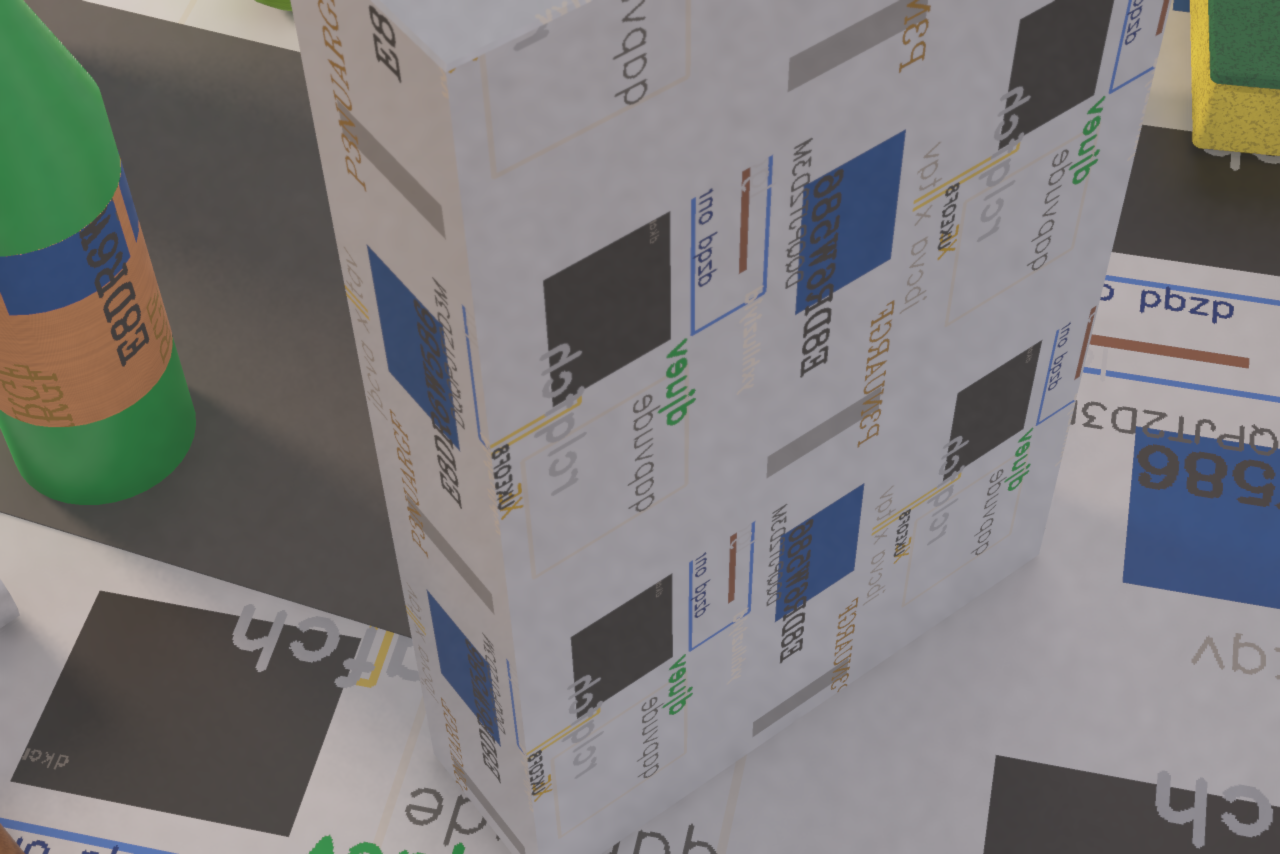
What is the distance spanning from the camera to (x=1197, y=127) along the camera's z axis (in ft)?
2.411

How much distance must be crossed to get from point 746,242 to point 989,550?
0.715ft

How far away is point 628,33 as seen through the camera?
1.143ft

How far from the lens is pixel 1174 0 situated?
79.5 cm

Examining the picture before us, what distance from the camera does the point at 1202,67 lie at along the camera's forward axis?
2.422ft

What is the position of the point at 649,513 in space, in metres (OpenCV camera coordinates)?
(0.002, 0.020, 0.460)

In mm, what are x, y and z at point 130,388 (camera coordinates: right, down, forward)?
(-156, -12, 615)

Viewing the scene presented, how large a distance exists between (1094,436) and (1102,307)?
58 mm

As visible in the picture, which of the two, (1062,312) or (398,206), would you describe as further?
(1062,312)

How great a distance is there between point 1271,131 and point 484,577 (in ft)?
1.334

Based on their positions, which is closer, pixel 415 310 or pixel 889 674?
pixel 415 310

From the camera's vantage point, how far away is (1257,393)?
66.9 centimetres

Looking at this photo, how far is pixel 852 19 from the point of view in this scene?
0.387 m

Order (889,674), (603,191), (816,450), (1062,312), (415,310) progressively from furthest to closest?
(889,674) → (1062,312) → (816,450) → (415,310) → (603,191)

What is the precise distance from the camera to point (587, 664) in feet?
1.602

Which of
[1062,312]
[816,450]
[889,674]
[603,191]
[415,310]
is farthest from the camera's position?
[889,674]

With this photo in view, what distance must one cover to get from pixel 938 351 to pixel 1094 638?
0.502ft

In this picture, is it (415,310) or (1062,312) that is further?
(1062,312)

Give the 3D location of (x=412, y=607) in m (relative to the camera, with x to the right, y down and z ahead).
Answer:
(-0.059, 0.047, 0.522)

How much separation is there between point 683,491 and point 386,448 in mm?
70

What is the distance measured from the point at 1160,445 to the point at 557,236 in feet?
1.116

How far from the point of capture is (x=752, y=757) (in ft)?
1.921

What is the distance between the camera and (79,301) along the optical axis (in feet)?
1.898
